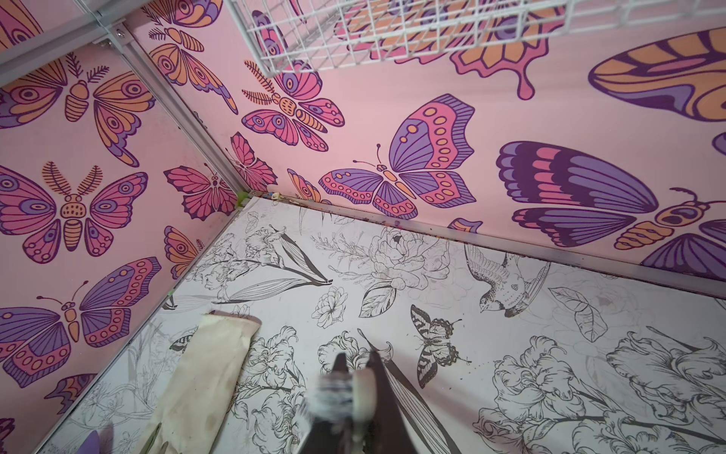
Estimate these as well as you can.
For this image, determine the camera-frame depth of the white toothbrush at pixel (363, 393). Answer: Approx. 7.3 centimeters.
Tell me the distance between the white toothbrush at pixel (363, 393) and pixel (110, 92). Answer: Approx. 66.5 centimeters.
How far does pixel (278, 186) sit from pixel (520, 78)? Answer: Approx. 53.5 centimeters.
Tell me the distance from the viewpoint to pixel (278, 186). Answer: Approx. 64.5 centimeters.
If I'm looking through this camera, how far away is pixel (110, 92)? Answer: Approx. 47.2 centimeters.
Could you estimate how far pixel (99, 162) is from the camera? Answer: Approx. 47.6 centimeters.
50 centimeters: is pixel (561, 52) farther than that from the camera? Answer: No.
